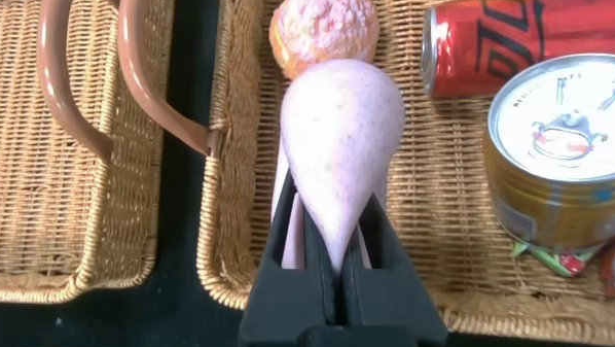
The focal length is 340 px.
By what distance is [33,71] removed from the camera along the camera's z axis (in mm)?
320

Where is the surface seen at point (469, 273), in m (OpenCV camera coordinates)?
(0.104, 0.064, 0.217)

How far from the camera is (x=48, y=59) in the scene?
160 millimetres

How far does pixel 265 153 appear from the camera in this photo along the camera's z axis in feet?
0.84

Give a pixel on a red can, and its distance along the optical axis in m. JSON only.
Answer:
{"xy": [505, 41], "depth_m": 0.186}

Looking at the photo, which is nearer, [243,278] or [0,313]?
[243,278]

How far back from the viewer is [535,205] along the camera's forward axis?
0.14 m

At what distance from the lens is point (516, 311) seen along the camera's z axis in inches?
6.67

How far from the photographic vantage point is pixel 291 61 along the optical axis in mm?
224

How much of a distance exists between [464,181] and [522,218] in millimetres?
68

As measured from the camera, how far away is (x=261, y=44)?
271 mm

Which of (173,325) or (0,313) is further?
(0,313)

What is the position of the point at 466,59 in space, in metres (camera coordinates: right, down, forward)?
(0.090, -0.065, 0.193)

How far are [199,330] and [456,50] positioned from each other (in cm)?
25.7

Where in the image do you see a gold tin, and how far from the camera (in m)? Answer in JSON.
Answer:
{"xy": [556, 155], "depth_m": 0.133}

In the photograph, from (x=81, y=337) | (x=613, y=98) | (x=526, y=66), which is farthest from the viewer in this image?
(x=81, y=337)

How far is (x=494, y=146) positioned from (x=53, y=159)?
34.7cm

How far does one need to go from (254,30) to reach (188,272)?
0.638ft

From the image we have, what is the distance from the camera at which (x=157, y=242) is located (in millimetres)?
269
